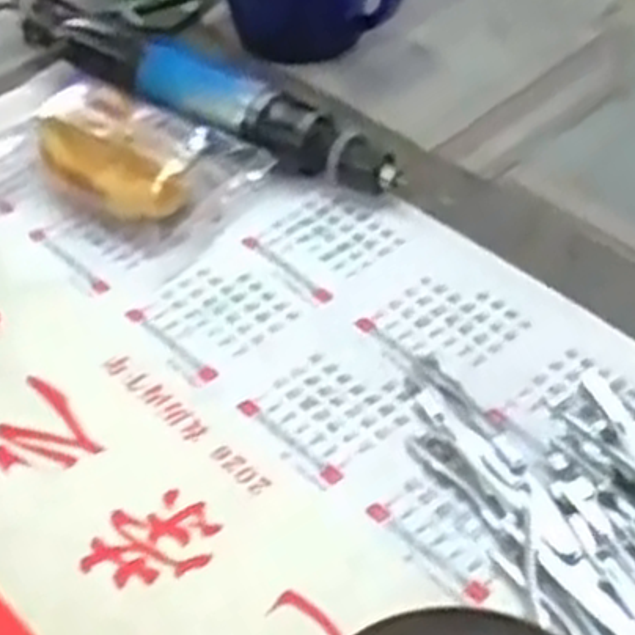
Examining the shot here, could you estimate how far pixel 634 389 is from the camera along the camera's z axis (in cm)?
50.4

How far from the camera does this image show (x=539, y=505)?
0.45 metres

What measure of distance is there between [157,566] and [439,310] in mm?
183

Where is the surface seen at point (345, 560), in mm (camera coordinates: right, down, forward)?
(11, 95, 452)

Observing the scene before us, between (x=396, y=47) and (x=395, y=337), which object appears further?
(x=396, y=47)

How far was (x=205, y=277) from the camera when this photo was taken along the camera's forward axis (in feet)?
1.88

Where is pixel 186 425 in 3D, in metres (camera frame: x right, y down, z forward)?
(-0.057, 0.047, 0.507)

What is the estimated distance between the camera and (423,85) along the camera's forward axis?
689 mm

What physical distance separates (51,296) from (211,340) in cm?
8.6

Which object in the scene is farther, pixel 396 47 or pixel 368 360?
pixel 396 47

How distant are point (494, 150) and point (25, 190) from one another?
0.25 metres

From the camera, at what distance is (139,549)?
46.2cm

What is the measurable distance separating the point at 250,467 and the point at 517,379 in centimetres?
12.7

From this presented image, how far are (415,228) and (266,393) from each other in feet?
0.42

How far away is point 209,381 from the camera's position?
20.73 inches

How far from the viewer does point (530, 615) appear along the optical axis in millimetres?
423

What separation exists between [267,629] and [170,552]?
0.06 m

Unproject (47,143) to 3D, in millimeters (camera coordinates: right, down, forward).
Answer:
(-137, -88, 609)

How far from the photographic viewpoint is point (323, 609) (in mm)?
437

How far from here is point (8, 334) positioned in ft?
1.82
